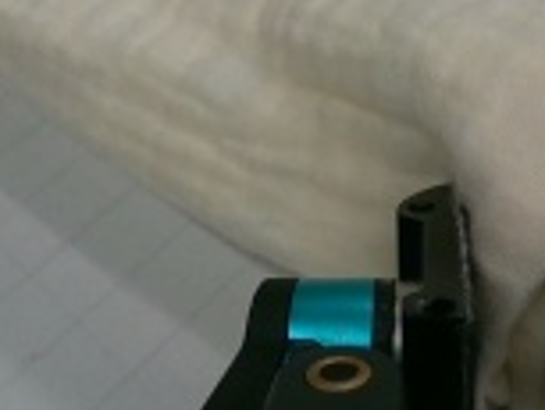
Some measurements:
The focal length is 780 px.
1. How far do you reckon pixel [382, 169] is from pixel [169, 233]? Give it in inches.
2.7 inches
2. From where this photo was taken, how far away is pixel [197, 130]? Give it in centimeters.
14.1 centimeters
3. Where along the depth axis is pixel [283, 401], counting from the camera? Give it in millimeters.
66 millimeters
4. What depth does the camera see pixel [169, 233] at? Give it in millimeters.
178 millimeters
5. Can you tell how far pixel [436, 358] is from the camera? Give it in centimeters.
7.4 centimeters
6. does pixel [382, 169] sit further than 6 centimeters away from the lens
Yes
